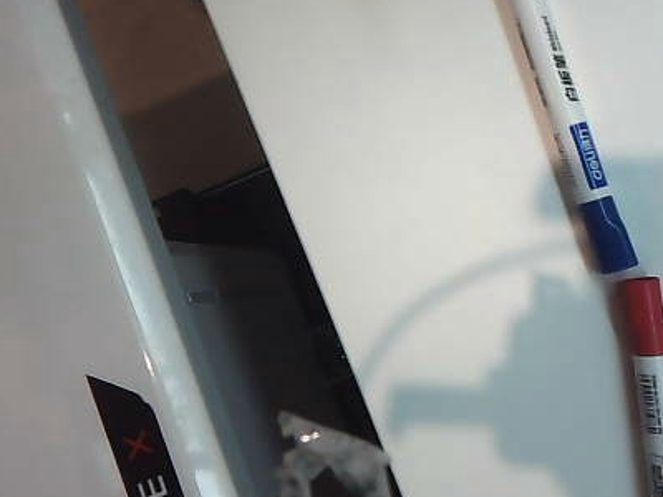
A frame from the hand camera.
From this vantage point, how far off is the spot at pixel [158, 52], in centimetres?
Roughly 118.2 centimetres.

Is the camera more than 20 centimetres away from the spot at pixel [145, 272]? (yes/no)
Yes.

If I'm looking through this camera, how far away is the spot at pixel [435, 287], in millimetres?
Roughly 343 millimetres.

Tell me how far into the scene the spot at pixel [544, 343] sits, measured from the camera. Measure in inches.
Roughly 13.0 inches.

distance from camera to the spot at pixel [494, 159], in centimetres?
Roughly 33.3 centimetres.

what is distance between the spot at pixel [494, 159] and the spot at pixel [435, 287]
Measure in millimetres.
Roughly 64 millimetres.

